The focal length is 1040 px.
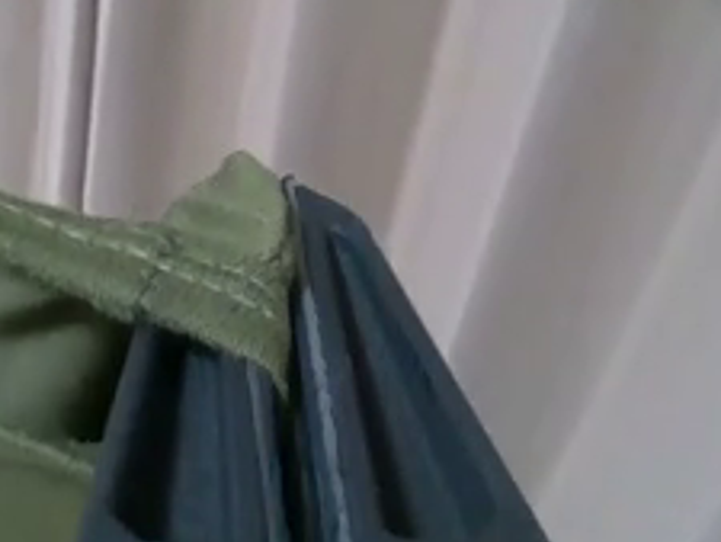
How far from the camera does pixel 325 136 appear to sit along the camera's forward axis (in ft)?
2.620

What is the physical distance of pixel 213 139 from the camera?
0.883 m

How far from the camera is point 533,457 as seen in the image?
896mm

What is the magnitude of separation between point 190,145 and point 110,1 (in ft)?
0.482

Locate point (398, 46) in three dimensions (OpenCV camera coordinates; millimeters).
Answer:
(24, -157, 744)

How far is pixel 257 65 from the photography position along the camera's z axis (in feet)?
2.725

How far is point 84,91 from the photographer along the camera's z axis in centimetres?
88.8

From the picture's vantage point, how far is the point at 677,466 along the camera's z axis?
0.842 metres

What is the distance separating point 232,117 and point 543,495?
0.405m

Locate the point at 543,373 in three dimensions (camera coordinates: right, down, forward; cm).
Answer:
(13.5, 7.8, 84.3)

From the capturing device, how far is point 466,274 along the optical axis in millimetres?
857

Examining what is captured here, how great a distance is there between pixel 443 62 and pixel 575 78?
9.3 cm

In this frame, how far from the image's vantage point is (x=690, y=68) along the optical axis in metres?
0.674

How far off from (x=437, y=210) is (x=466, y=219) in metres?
0.024

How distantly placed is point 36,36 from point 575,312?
1.646 ft

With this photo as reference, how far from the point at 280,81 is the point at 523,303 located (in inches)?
9.82

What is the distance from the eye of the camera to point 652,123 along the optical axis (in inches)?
27.69

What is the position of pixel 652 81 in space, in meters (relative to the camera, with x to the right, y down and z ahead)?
(0.177, -0.119, 0.693)
